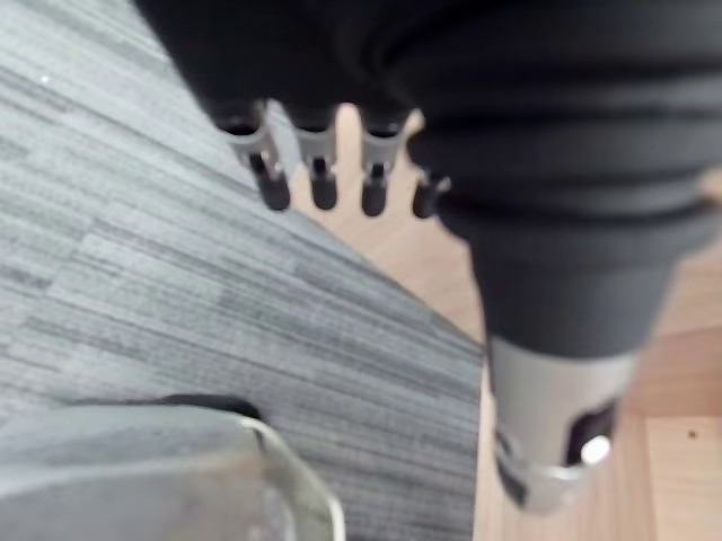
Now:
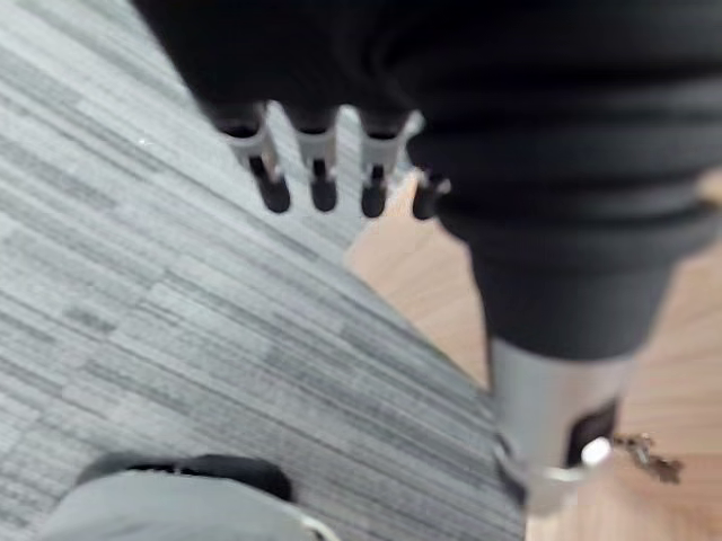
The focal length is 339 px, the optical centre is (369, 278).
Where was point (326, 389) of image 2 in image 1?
[285, 325]
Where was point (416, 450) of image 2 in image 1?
[377, 370]
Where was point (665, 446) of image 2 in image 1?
hidden
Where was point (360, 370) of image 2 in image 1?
[317, 305]
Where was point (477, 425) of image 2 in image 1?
[433, 344]
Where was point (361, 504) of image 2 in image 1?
[329, 421]
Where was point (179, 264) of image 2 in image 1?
[109, 212]
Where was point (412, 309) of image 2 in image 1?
[361, 240]
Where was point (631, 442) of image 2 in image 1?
hidden
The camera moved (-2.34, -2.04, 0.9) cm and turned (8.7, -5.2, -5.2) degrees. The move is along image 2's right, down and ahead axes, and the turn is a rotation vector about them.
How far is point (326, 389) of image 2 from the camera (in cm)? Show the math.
In image 1: (285, 325)
Lens distortion: small
Corrected for the turn = (285, 325) rotated by (-8.7, 5.2, 5.2) degrees = (309, 371)
Shift in y = 371 − 389 = -18 px
Pixels from centre = 371 − 278 = 93 px
Depth = (focal length × move down − pixels from centre × move ahead) ÷ shift = (339 × (-2.04) − 93 × 0.9) ÷ (-18) = (-691.56 − 83.7) ÷ (-18) = -775.26 ÷ (-18) = 43.1 cm
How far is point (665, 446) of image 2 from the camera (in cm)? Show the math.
In image 1: hidden, so can't triangulate
Depth ≈ 36.1 cm
